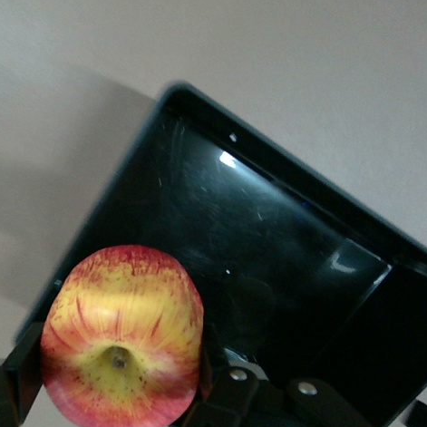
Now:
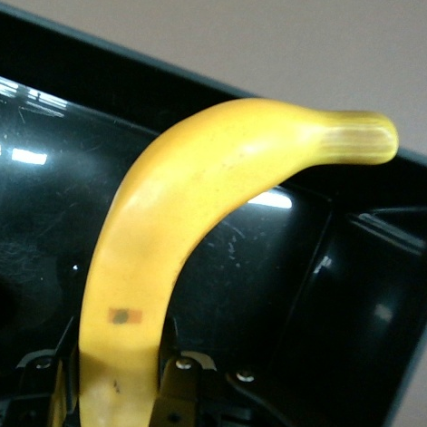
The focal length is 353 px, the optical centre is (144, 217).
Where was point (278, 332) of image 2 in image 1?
[336, 329]
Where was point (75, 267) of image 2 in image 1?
[227, 271]
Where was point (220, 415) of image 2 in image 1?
on the gripper
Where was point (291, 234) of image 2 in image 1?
[364, 275]
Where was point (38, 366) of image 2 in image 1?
on the gripper
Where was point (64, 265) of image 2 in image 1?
[222, 270]
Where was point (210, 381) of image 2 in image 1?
on the gripper
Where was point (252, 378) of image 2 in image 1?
on the gripper
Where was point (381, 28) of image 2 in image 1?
out of view
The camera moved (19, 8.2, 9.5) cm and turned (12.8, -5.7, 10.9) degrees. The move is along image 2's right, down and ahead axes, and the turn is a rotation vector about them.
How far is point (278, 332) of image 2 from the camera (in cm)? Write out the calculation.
In image 1: (336, 329)
Lens distortion: small
With the camera's turn undone = (336, 329) rotated by (-12.8, 5.7, -10.9) degrees = (435, 385)
Disparity in x = 435 - 278 = 157 px
Pixels from centre = 435 - 144 = 291 px
Depth = (focal length * move right - pixels from centre * move ahead) / disparity = (353 * 19 - 291 * 9.5) / 157 = (6707 - 2764.5) / 157 = 3942.5 / 157 = 25.1 cm
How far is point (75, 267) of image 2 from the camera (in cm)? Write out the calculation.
In image 1: (227, 271)
Lens distortion: small
With the camera's turn undone = (227, 271) rotated by (-12.8, 5.7, -10.9) degrees = (289, 336)
Disparity in x = 289 - 75 = 214 px
Pixels from centre = 289 - 144 = 145 px
Depth = (focal length * move right - pixels from centre * move ahead) / disparity = (353 * 19 - 145 * 9.5) / 214 = (6707 - 1377.5) / 214 = 5329.5 / 214 = 24.9 cm
